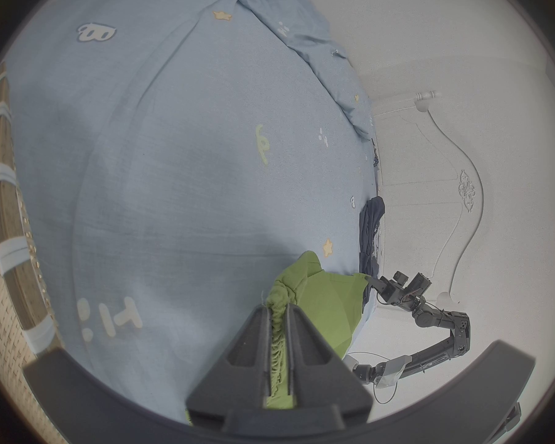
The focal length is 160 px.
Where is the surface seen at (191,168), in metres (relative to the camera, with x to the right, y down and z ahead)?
(-0.074, -0.046, 0.124)

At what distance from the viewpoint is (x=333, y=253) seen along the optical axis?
0.341 m

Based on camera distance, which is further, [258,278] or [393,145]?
[393,145]

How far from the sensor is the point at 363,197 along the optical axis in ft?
1.926

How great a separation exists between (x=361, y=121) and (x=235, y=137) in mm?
641

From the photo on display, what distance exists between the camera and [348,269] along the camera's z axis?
42.4 centimetres

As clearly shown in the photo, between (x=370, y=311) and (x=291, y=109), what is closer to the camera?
(x=291, y=109)

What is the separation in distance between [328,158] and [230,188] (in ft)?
0.882

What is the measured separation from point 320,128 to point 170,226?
34.5cm

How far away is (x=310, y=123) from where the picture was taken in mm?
284

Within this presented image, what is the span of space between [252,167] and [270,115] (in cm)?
9.2

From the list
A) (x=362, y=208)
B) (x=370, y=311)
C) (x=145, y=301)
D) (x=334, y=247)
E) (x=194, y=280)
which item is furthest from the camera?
(x=370, y=311)

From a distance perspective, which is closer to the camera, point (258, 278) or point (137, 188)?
point (137, 188)

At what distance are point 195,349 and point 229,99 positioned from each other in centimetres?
26.3

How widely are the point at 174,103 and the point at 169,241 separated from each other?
0.399 feet

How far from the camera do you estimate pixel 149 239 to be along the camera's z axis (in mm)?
98

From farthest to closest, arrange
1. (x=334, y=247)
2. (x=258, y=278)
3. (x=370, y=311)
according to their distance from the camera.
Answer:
(x=370, y=311), (x=334, y=247), (x=258, y=278)

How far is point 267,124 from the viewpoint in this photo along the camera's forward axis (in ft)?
0.641

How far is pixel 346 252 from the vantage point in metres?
0.413

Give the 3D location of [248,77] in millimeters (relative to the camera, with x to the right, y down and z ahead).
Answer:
(-39, -195, 168)

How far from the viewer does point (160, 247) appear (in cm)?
10.4

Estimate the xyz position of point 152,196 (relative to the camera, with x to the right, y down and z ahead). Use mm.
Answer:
(-94, -20, 100)

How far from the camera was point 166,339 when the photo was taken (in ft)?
0.319
